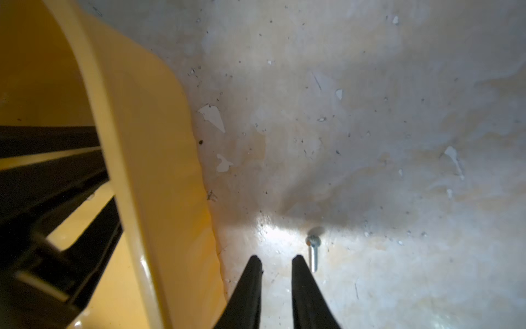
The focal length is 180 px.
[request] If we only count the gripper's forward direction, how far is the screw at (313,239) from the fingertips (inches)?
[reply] Looks like 0.9in.
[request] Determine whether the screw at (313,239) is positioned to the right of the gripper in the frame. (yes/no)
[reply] yes
